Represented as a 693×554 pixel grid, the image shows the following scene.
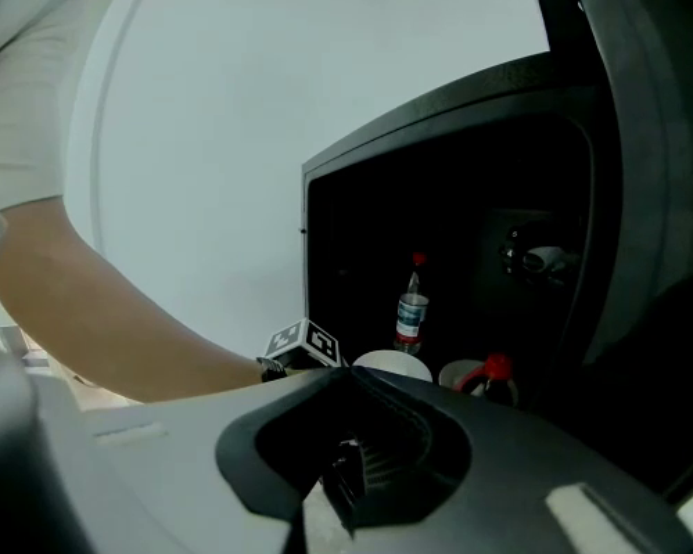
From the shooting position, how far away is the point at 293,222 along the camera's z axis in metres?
0.599

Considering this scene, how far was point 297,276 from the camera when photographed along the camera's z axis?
0.648 metres

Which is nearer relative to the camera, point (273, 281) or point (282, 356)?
point (282, 356)

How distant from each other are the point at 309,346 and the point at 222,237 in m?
0.430

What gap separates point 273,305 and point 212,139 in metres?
0.511

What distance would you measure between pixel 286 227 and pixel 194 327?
1.354ft

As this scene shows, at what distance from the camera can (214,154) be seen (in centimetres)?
45.5

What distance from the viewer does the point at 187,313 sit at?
1.738ft

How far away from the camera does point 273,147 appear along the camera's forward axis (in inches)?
20.34

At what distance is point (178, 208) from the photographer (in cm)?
45.3

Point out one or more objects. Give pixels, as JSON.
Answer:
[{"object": "door", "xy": [657, 154]}, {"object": "plate", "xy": [391, 364]}]

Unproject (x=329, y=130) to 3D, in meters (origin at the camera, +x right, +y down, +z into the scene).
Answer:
(-0.056, -0.452, 0.565)

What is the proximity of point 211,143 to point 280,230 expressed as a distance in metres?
0.311

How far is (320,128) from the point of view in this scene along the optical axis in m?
0.553

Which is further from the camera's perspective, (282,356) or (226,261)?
(226,261)

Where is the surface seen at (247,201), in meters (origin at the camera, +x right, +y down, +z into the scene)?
(-0.275, -0.207, 0.529)

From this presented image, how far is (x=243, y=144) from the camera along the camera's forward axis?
0.481 m
